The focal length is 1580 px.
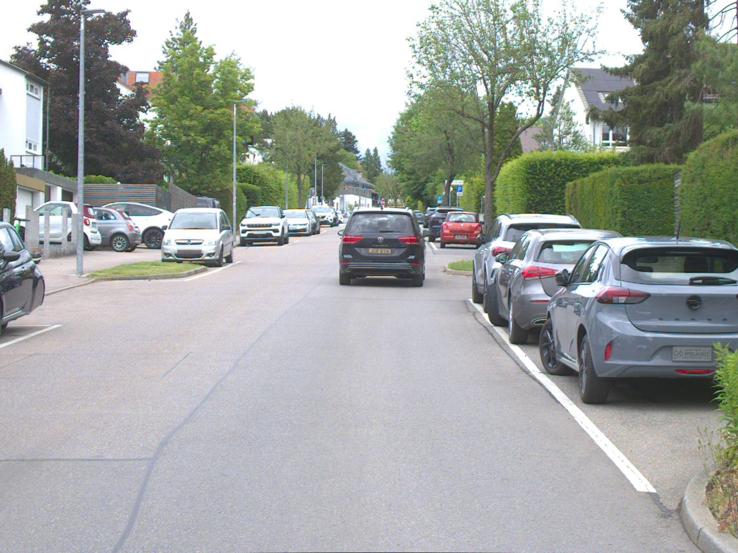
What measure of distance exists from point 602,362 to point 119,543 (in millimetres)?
6467

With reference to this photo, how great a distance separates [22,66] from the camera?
70.3m

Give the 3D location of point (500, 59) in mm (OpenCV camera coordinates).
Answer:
(3151, -5191, 37955)

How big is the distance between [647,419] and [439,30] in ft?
96.0

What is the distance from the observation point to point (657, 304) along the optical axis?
1308 centimetres

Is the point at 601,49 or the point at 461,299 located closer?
the point at 461,299

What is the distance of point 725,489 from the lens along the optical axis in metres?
8.84

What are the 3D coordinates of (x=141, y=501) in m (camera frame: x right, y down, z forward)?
(-1.25, 1.24, 8.72)

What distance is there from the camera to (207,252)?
4297cm

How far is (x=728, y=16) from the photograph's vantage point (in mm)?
40912

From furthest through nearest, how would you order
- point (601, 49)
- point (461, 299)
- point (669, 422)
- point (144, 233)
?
point (144, 233) → point (601, 49) → point (461, 299) → point (669, 422)

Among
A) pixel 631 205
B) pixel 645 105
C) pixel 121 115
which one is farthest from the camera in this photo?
pixel 121 115

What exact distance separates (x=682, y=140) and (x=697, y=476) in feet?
102

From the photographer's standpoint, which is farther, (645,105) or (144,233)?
(144,233)

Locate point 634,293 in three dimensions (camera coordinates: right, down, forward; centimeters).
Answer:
(223, 14, 1329)

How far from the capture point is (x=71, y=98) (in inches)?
3058

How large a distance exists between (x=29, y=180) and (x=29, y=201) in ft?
2.03

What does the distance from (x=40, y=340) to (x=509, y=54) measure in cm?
2125

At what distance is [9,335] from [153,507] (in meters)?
11.3

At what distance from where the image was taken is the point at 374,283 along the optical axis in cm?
3233

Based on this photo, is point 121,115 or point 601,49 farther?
point 121,115

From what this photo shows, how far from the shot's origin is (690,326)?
1312 cm

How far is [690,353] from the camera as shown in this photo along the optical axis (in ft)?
42.9
